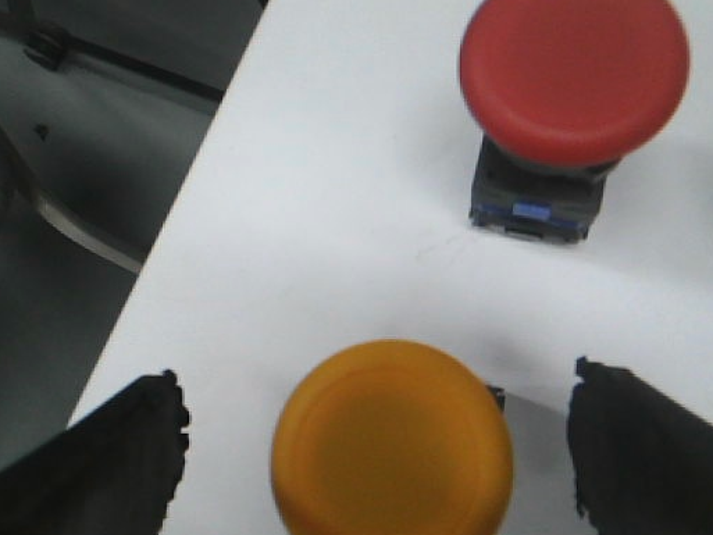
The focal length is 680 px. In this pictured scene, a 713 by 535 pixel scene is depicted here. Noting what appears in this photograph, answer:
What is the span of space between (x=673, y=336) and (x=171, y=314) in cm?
13.6

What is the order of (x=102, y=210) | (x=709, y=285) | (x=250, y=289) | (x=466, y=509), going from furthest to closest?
(x=102, y=210)
(x=250, y=289)
(x=709, y=285)
(x=466, y=509)

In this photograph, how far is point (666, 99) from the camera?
110 mm

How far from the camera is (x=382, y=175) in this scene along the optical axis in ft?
0.637

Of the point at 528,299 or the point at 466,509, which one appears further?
the point at 528,299

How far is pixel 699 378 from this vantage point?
0.560 ft

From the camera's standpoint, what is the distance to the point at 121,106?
107.7 cm

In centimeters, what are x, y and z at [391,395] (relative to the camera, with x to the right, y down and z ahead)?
(0.6, 2.0, 10.8)

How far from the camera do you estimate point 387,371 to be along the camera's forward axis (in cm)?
10.9

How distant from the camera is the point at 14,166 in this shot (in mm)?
621

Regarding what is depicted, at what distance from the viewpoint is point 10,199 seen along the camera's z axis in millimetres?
587

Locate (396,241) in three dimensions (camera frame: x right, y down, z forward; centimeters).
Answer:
(1.1, -0.7, 19.0)

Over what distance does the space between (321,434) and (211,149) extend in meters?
0.120

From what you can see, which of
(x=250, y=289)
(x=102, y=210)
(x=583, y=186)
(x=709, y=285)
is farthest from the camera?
(x=102, y=210)

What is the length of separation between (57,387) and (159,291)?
0.909m

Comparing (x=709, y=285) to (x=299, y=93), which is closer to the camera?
(x=709, y=285)

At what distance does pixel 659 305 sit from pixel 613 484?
0.285 feet

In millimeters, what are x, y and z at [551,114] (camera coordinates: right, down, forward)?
(32, -25, 112)

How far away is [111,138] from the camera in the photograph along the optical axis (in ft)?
3.517

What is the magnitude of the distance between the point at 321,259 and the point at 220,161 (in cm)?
4.3

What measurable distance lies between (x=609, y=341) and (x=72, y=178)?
104.0 cm

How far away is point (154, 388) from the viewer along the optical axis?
108 millimetres

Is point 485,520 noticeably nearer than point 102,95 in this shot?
Yes
